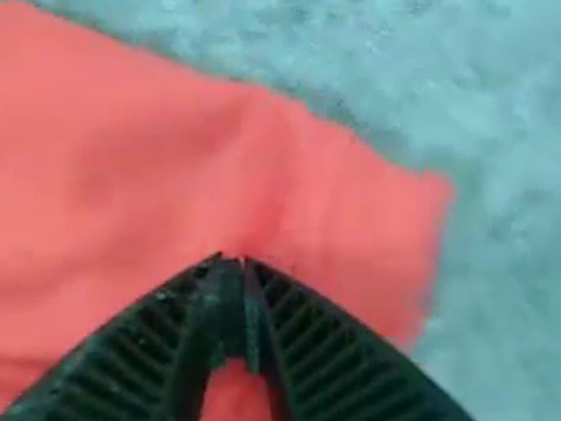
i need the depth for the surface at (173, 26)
Around 14.4 cm.
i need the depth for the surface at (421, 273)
Around 15.7 cm.
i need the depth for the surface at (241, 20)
Around 14.6 cm.
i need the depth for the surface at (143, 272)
Around 14.5 cm.
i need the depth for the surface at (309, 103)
Around 15.2 cm.
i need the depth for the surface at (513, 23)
Around 15.5 cm.
